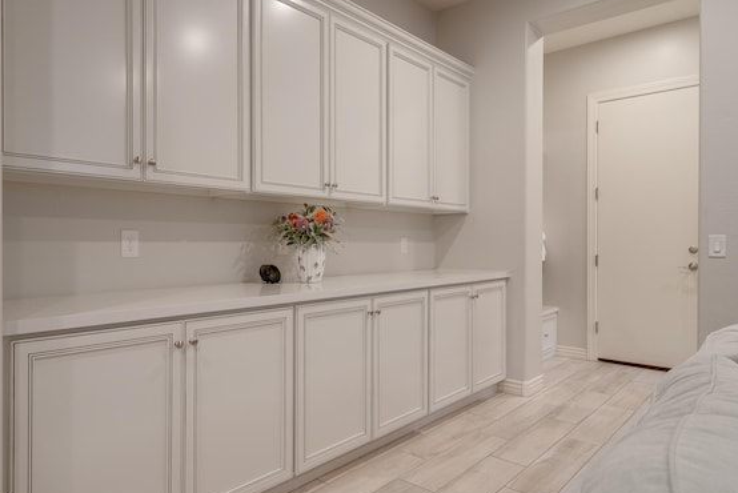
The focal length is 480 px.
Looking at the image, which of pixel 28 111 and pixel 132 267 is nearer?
pixel 28 111

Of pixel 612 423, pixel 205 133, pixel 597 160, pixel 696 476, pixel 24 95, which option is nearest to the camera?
pixel 696 476

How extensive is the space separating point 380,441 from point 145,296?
1.48 meters

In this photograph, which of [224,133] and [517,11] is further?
[517,11]

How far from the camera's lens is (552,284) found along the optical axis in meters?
4.79

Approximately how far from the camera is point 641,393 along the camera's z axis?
363 cm

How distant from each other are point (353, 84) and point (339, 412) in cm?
176

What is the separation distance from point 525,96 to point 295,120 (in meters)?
1.89

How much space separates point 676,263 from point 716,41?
209 cm

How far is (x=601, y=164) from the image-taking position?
4530 millimetres

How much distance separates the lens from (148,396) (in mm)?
1583

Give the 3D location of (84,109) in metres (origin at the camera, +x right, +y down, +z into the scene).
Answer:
(-1.01, -0.49, 1.66)

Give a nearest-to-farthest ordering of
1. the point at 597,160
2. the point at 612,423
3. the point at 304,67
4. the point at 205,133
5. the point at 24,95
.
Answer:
the point at 24,95 → the point at 205,133 → the point at 304,67 → the point at 612,423 → the point at 597,160

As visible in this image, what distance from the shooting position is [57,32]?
159 cm

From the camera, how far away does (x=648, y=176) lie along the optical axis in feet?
14.1

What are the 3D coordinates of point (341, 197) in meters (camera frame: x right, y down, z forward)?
(-0.15, -0.27, 2.66)

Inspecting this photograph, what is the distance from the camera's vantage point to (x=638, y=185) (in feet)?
14.3

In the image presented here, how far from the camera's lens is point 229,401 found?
5.95 feet

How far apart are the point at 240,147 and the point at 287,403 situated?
1.14 meters

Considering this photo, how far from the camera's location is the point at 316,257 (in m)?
2.49

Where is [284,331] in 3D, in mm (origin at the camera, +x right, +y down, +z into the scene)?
(-357, 355, 2008)

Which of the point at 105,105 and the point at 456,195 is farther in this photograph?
the point at 456,195

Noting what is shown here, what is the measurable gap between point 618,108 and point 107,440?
4.63 metres
